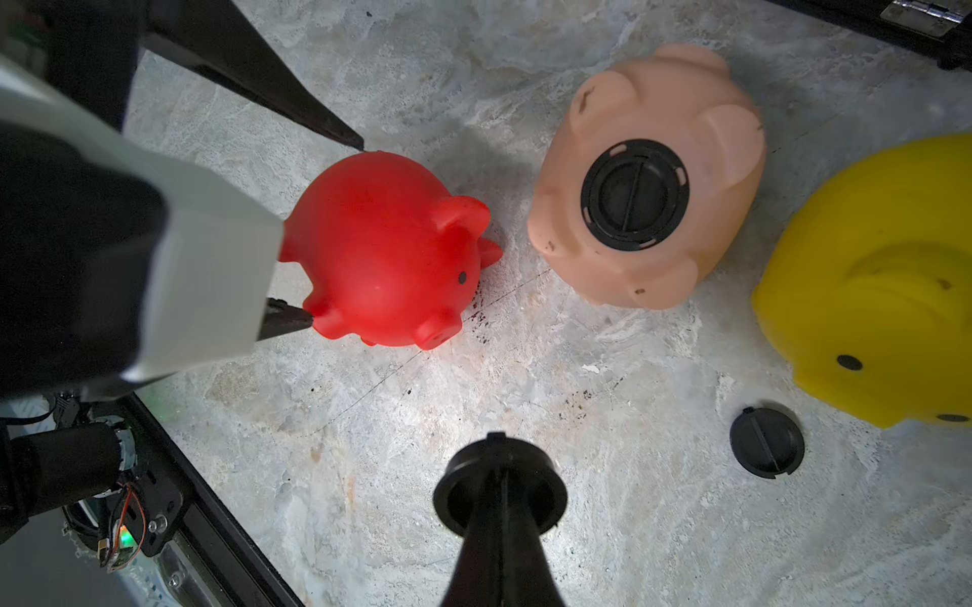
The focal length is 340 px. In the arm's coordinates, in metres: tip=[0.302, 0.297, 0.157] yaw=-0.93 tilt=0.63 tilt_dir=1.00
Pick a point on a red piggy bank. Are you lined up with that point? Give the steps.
Red piggy bank: pixel (390, 249)
Going straight down, the gripper lands at: (548, 402)
Gap right in the image: about -0.070 m
Gap up in the image: about 0.082 m
Image right, in the arm's axes = (cos(yaw), sin(yaw)) = (cos(-0.93), sin(-0.93)) = (0.598, -0.802)
Image up, in the arm's axes = (-sin(yaw), cos(yaw)) = (0.802, 0.598)
Move = gap right * image right + gap up * image up = -0.070 * (0.598, -0.802) + 0.082 * (0.802, 0.598) = (0.024, 0.105) m
Target = tip + move = (0.302, 0.297) + (0.024, 0.105) = (0.326, 0.402) m
Length of the move = sqrt(0.024^2 + 0.105^2) = 0.108 m
Lined up (within 0.02 m)? 0.108 >= 0.02, so no
